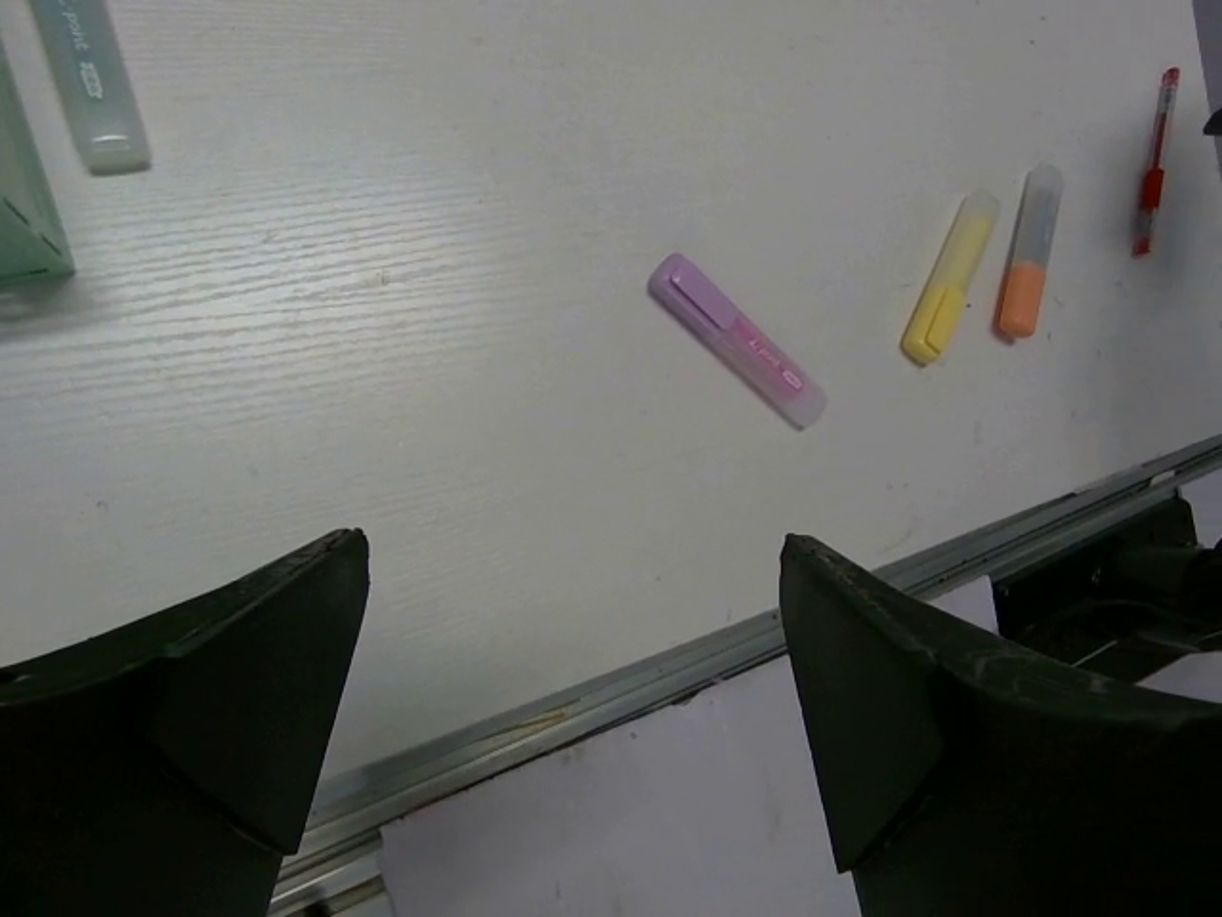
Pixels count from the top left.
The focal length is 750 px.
**Question:** Asked which side of the purple highlighter seen at (680,287) the yellow highlighter seen at (930,329) is on, which answer would be a lie, left or right? Format: JSON
**Answer:** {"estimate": "left"}

**Question:** Supposing the image were spun a quarter turn four times, would the orange highlighter seen at (1041,199) lie to the left or right of the purple highlighter seen at (680,287)? Format: JSON
**Answer:** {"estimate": "right"}

**Question:** If you guide a person facing the camera toward the yellow highlighter seen at (930,329) by clock directions, with 12 straight ahead, is it closer to 3 o'clock or 9 o'clock? Format: JSON
**Answer:** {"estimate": "9 o'clock"}

